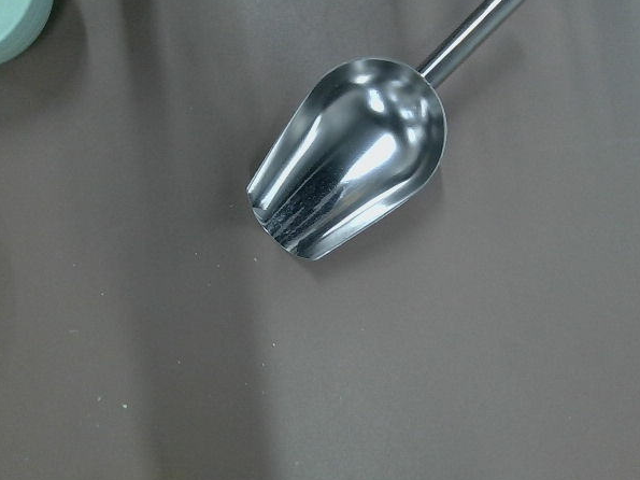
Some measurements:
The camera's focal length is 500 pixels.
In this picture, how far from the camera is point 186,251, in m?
0.365 metres.

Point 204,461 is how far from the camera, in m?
0.363 metres.

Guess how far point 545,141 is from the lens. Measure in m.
0.357 metres.

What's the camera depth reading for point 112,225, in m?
0.366 metres.

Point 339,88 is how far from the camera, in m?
0.329 metres.

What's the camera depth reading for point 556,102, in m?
0.357 metres.

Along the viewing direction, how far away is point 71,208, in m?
0.367 metres.

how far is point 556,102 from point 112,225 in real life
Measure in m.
0.335 metres.

